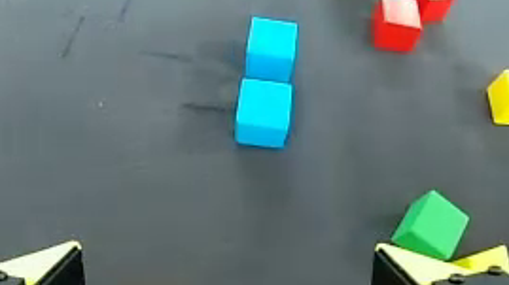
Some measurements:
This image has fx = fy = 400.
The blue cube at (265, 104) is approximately 3 centimetres in width.
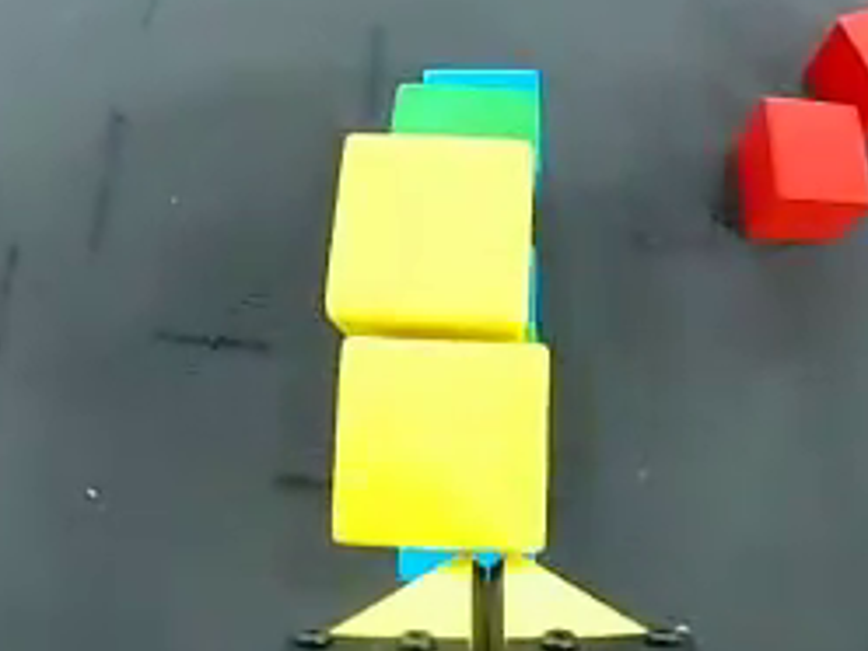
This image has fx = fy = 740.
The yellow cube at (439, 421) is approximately 3 centimetres in width.
